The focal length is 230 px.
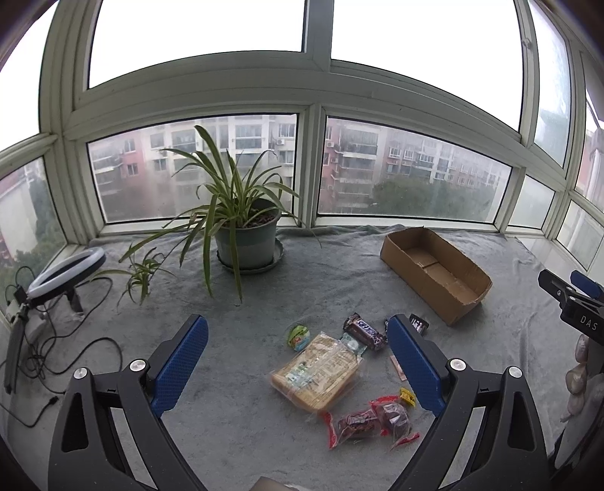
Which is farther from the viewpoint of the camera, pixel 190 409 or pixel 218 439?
pixel 190 409

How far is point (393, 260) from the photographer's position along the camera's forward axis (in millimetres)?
496

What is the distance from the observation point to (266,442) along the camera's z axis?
0.21m

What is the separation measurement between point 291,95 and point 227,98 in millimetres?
137

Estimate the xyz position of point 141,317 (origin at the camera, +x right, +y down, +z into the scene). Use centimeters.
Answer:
(-29.0, 12.3, 34.8)

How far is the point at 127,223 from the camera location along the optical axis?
0.58 meters

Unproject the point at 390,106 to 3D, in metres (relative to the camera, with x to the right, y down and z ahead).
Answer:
(0.216, -0.337, 0.434)

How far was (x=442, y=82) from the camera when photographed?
17.76 inches

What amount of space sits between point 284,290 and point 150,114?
50.7cm

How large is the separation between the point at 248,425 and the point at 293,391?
7.9 centimetres

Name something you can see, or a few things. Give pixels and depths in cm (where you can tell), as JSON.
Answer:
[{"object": "green round sweet", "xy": [298, 337], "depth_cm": 33.8}, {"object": "potted spider plant", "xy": [245, 234], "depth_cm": 40.8}, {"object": "large clear cracker pack", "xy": [317, 371]}, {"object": "ring light", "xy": [65, 273]}, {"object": "grey cloth", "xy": [264, 302], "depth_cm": 41.4}]

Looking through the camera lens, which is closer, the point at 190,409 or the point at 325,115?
the point at 190,409

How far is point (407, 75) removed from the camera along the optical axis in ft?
1.46

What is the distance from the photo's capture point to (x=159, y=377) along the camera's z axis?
0.209 ft

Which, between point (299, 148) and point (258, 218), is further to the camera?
point (299, 148)

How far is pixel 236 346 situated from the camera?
0.33 metres

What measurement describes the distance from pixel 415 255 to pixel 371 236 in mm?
134

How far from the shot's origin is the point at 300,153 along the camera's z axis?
1.714 ft
